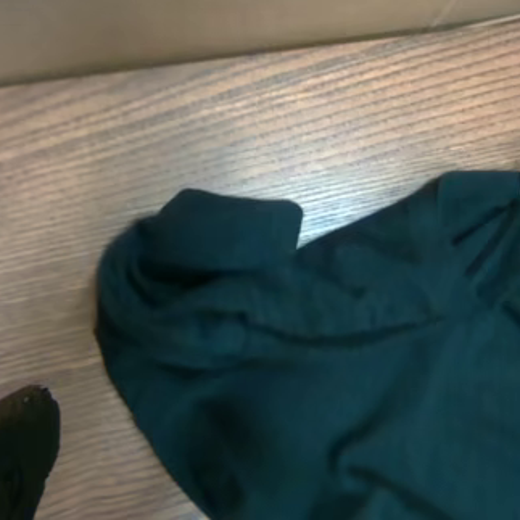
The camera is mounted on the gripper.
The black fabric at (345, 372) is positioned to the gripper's right.
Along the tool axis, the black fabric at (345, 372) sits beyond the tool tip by 16.5 centimetres.
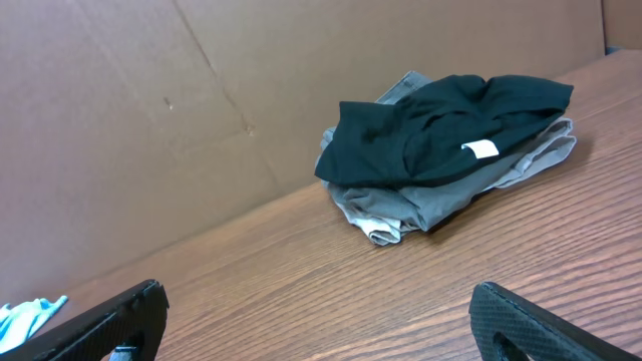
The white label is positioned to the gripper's right.
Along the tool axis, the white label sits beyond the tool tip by 26.8 centimetres.
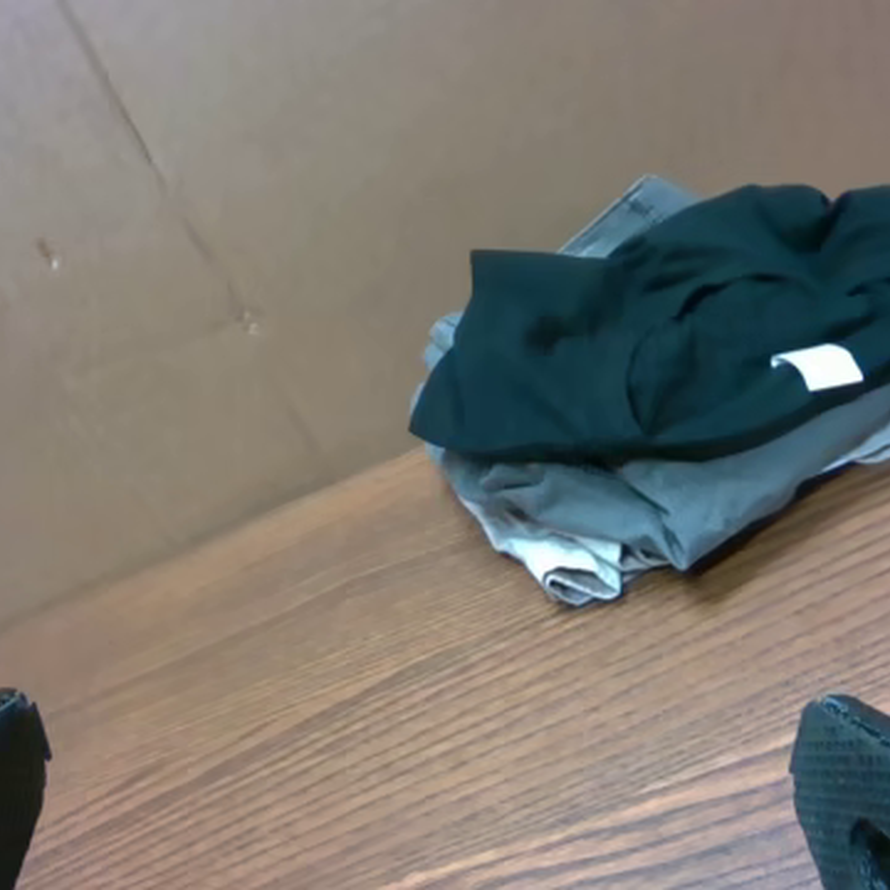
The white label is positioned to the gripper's right.
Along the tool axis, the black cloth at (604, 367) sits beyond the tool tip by 29.4 centimetres.
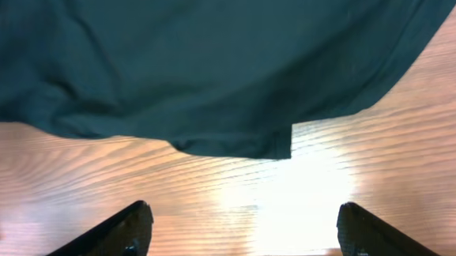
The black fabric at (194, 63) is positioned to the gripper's left.
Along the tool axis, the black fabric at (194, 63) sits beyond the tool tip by 23.0 centimetres.
